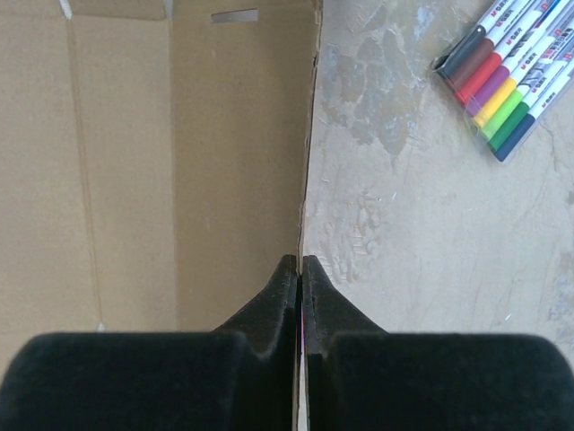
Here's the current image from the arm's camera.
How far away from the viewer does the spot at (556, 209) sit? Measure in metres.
0.357 metres

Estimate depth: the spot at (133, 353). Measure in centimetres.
3.3 centimetres

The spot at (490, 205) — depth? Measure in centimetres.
32.6 centimetres

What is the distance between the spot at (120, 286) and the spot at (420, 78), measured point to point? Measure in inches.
9.5 inches

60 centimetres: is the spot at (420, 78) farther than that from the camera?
no

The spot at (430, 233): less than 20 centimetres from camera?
no

